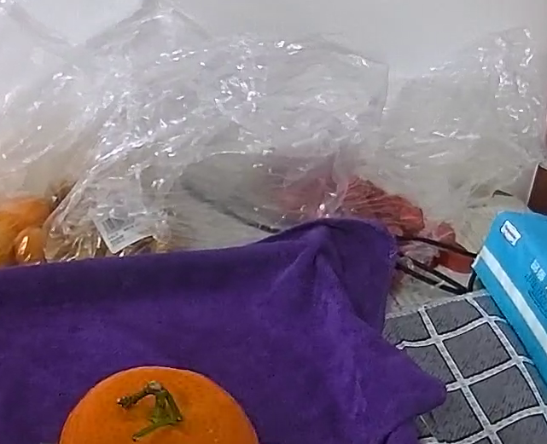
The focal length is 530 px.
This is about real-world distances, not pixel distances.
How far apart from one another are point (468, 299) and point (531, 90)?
0.206 metres

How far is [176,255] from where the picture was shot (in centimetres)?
35.2

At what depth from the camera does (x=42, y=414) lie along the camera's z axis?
0.860 feet

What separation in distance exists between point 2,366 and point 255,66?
9.64 inches

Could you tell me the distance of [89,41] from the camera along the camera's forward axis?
16.44 inches

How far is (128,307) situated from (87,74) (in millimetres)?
193

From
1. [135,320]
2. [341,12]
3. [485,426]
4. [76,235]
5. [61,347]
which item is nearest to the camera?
[485,426]

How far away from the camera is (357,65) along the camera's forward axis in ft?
0.997

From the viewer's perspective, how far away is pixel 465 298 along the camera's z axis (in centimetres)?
36.8

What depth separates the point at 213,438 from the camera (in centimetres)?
9.0

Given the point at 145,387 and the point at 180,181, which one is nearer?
the point at 145,387

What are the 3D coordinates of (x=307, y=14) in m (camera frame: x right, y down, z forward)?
(0.038, -0.192, 0.461)

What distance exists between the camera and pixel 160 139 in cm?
36.4

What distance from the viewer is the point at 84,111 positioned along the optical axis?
15.57 inches

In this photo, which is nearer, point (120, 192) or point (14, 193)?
point (120, 192)

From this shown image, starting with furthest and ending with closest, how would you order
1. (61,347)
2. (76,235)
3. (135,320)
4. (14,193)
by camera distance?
1. (14,193)
2. (76,235)
3. (135,320)
4. (61,347)

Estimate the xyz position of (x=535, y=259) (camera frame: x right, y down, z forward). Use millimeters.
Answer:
(178, 17, 324)

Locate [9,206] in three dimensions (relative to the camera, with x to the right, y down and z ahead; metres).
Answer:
(-0.211, -0.019, 0.389)

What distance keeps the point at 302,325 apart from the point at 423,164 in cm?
20.9

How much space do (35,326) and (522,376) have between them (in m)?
0.324

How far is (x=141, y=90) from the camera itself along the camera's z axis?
1.192 ft

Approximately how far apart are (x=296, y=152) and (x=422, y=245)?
0.132 meters

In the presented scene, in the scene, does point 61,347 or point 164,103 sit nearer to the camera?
point 61,347
